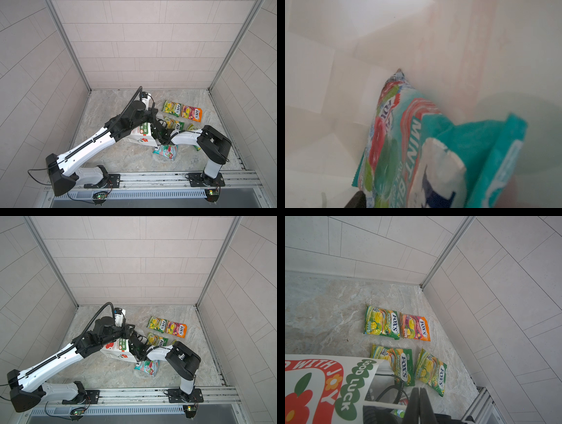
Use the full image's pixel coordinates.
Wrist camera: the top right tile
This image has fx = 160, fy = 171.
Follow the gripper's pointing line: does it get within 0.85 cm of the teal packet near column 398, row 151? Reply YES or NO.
NO
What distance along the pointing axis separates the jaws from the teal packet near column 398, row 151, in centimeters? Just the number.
1.8
